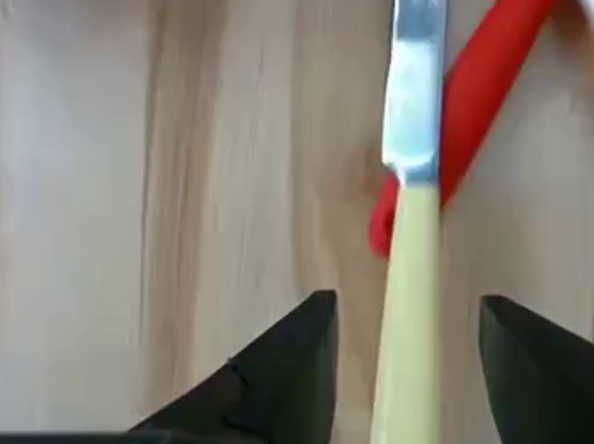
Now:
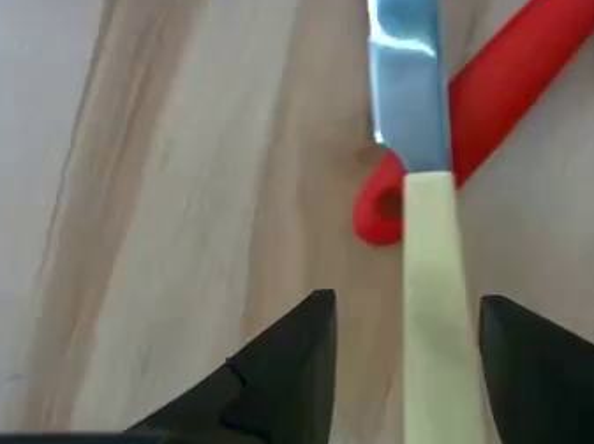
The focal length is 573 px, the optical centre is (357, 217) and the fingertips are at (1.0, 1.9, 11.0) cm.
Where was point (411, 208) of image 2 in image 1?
[397, 221]
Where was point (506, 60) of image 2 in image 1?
[473, 73]
